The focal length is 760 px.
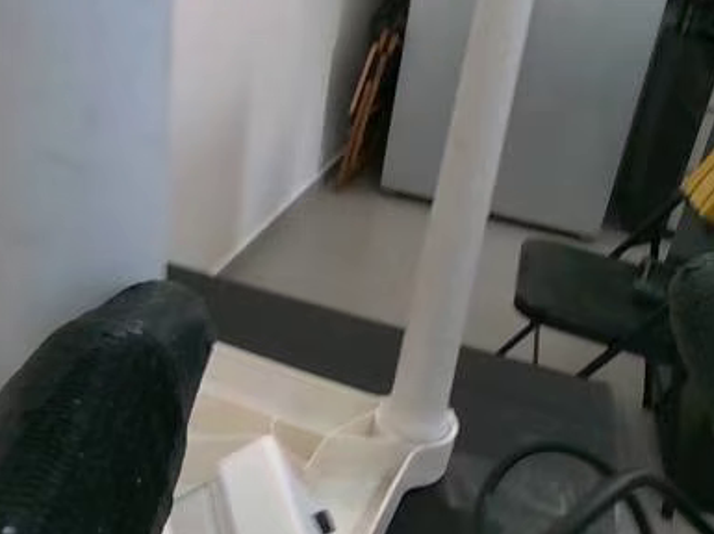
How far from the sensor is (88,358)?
0.251 ft

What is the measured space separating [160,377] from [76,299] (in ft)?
0.064

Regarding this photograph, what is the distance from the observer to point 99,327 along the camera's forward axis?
8.2 centimetres

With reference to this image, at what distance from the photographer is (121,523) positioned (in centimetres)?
7.2

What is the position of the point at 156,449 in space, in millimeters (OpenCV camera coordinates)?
(-20, 18, 79)

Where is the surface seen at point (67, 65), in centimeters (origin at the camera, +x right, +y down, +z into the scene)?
(-3.2, -2.3, 8.4)

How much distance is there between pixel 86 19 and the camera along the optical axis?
83 millimetres

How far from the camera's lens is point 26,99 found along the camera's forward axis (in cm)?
8.4

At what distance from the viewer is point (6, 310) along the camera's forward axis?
0.093 meters

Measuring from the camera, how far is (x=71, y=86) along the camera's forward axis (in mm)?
85

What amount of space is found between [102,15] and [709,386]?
8.1 centimetres

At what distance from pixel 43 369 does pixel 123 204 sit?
0.081 ft

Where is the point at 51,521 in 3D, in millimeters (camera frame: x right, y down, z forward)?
(-25, 21, 64)

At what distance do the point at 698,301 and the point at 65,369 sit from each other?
73mm

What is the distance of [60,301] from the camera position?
9.3 centimetres

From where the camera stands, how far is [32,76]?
8.3 cm
